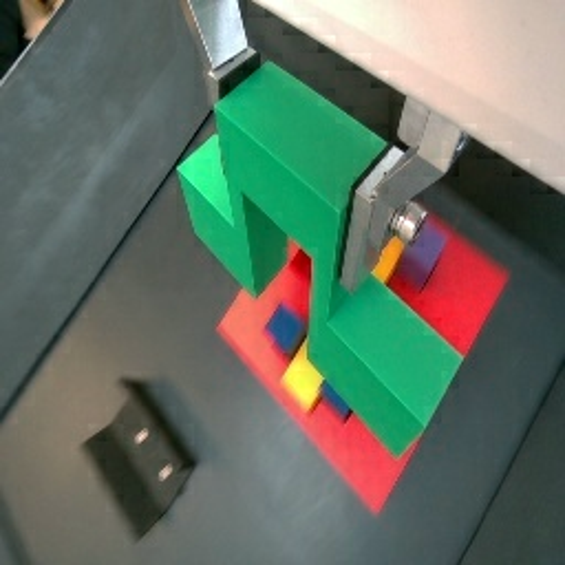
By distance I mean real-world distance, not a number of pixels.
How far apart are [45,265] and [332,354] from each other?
497 millimetres

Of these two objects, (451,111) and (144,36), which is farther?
(144,36)

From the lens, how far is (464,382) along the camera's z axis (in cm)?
39.7

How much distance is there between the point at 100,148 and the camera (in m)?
0.50

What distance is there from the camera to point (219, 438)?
0.44 meters

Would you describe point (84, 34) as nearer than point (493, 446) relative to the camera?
No

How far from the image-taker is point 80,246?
51.2cm

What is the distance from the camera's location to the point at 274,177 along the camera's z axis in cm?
12.5

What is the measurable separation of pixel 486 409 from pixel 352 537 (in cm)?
18.7

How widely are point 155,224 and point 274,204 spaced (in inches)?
17.42

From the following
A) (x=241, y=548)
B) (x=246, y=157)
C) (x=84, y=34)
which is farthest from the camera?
(x=84, y=34)

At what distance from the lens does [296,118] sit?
5.02 inches

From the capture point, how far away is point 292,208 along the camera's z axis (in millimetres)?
126

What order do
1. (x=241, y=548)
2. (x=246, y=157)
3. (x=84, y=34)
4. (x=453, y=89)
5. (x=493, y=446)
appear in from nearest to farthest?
(x=453, y=89) < (x=246, y=157) < (x=493, y=446) < (x=241, y=548) < (x=84, y=34)

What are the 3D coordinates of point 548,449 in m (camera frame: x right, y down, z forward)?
(0.277, 0.128, 0.347)

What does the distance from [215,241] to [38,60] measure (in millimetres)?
434

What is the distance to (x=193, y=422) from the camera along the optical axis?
0.45 m

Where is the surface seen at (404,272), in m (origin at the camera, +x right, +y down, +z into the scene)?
(0.138, -0.007, 0.369)

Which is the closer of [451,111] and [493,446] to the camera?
[451,111]

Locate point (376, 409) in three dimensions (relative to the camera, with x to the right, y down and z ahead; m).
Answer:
(0.045, 0.043, 0.155)

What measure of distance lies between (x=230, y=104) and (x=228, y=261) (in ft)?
0.27

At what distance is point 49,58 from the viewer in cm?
46.5

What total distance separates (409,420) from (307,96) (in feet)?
0.34
